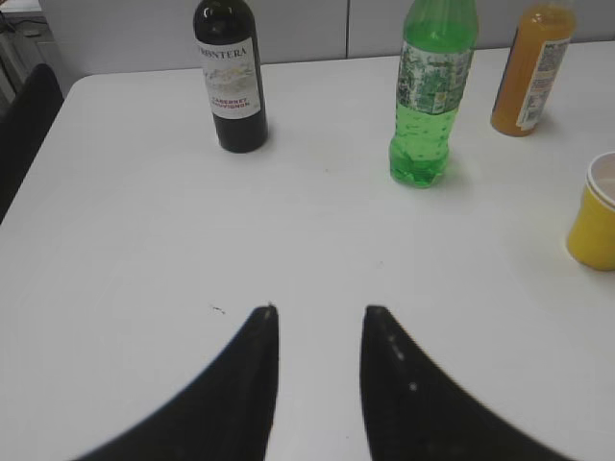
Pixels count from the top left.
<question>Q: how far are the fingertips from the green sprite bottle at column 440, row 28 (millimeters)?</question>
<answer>334 millimeters</answer>
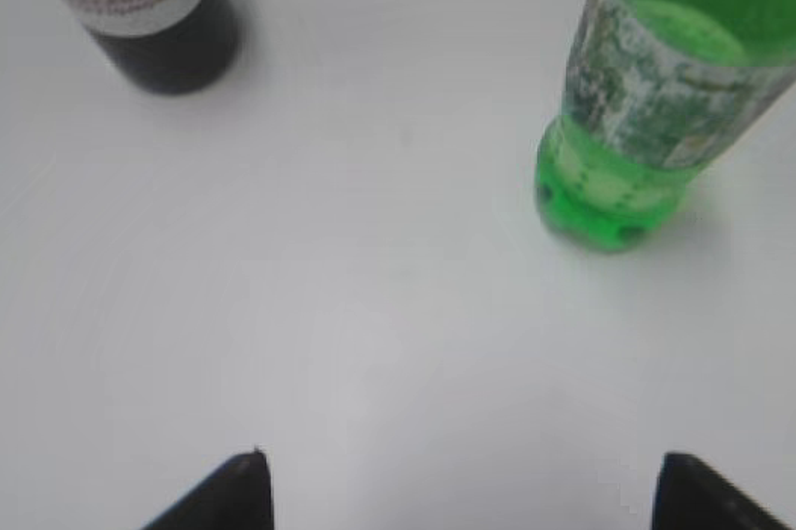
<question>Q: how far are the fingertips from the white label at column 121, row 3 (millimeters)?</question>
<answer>251 millimeters</answer>
